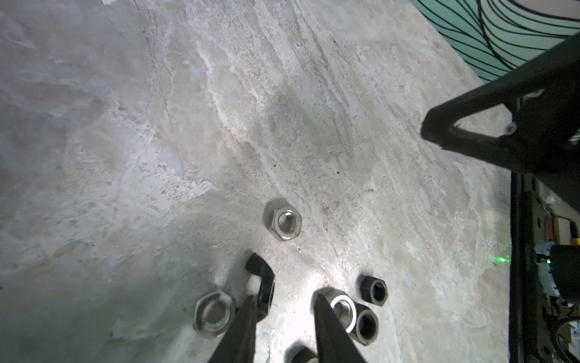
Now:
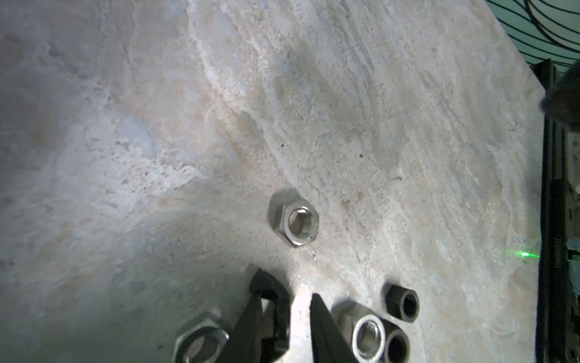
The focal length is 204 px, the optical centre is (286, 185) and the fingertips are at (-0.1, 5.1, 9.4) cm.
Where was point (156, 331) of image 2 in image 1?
[182, 298]
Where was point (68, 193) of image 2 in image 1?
[127, 199]
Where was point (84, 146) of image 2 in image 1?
[138, 168]
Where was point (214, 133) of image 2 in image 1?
[224, 158]
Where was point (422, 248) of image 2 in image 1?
[392, 248]
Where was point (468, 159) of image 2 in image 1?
[435, 174]
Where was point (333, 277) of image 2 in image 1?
[315, 267]
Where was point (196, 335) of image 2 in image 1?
[209, 302]
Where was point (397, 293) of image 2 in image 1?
[368, 282]
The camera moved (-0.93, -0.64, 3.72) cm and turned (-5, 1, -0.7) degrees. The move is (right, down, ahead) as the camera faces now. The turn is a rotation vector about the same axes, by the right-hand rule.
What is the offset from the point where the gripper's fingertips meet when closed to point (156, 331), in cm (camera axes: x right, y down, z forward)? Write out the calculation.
In image 1: (182, 298)
Lens distortion: small
With the camera's turn undone = (182, 298) rotated by (5, -1, 0.7) degrees = (181, 275)
Shift in y = 275 − 331 = -56 px
Pixels from centre = 275 − 185 = 90 px
Depth = (focal length × move down − pixels from centre × move ahead) ÷ shift = (204 × (-0.64) − 90 × 3.72) ÷ (-56) = (-130.56 − 334.8) ÷ (-56) = -465.36 ÷ (-56) = 8.3 cm
Right of the camera ≈ -5.3 cm
Down from the camera ≈ 5.6 cm
From the fingertips = (right, down, depth) − fingertips = (-5.3, 5.6, 8.3) − (-0.1, 5.1, 9.4) = (-5.2, 0.5, -1.1) cm
Would closing now pinch that exact spot? no
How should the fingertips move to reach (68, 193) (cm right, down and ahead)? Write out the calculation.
In image 1: (127, 199)
Lens distortion: small
With the camera's turn undone = (127, 199) rotated by (5, -1, 0.7) degrees = (121, 179)
Shift in x = 121 − 68 = 53 px
Pixels from centre = 121 − 286 = -165 px
Depth = (focal length × move right − pixels from centre × move ahead) ÷ shift = (204 × (-0.93) − (-165) × 3.72) ÷ 53 = (-189.72 − (-613.8)) ÷ 53 = 424.08 ÷ 53 = 8.0 cm
Right of the camera = (x − centre x) × depth ÷ focal length = (68 − 286) × 8.0 ÷ 204 = -8.5 cm
Down from the camera = (y − centre y) × depth ÷ focal length = (193 − 185) × 8.0 ÷ 204 = 0.3 cm
From the fingertips = (right, down, depth) − fingertips = (-8.5, 0.3, 8.0) − (-0.1, 5.1, 9.4) = (-8.4, -4.8, -1.4) cm
Would closing now pinch that exact spot? no
